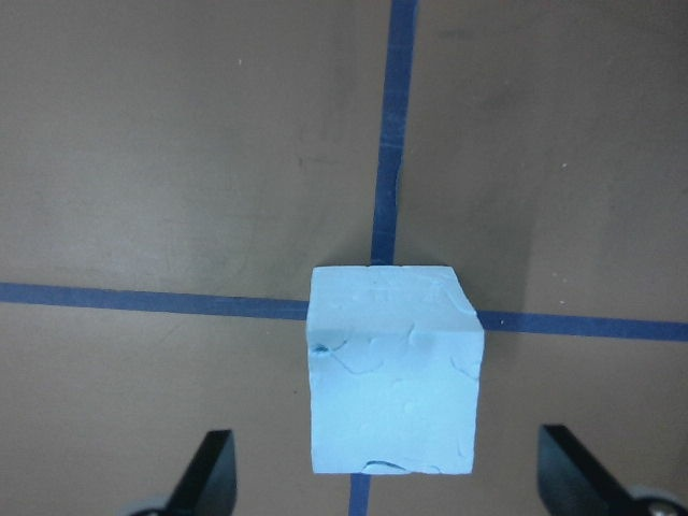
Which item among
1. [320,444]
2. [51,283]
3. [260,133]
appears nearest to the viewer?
[320,444]

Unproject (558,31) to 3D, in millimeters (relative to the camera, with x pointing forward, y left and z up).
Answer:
(187, -79, 85)

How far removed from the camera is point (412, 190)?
0.209 meters

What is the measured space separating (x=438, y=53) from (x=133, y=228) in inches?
5.68

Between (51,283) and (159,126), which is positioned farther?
(51,283)

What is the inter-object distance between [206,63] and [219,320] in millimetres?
111

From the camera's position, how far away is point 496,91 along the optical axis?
0.194m

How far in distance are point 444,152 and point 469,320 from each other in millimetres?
71

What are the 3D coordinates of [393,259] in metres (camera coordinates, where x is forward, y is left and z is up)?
(0.220, -0.021, -0.001)

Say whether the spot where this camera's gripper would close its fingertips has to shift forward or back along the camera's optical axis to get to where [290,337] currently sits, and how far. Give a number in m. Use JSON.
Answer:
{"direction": "forward", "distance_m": 0.074}

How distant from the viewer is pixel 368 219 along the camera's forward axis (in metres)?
0.214

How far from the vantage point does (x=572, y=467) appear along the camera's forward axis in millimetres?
122

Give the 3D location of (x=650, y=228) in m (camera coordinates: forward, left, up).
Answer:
(0.214, -0.131, 0.013)

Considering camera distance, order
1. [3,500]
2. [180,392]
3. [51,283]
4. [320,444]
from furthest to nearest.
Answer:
[3,500] > [180,392] > [51,283] > [320,444]

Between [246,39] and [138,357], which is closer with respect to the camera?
[246,39]

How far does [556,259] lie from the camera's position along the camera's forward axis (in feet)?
0.719

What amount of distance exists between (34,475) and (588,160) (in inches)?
12.34

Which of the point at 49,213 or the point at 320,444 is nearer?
the point at 320,444

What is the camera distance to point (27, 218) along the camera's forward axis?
0.214 metres

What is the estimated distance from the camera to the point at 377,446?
181 mm

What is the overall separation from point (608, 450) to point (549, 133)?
16.8cm

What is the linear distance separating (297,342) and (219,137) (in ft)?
0.323

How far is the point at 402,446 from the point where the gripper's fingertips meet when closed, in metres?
0.025

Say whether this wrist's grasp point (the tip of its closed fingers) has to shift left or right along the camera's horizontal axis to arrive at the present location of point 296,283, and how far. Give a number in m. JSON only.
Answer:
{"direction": "left", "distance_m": 0.034}

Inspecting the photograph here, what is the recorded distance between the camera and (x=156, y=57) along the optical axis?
0.191 metres

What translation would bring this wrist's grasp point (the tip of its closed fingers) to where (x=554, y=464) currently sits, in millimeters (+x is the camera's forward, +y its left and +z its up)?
(-26, -44, 2)

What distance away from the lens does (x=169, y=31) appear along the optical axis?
0.188 meters
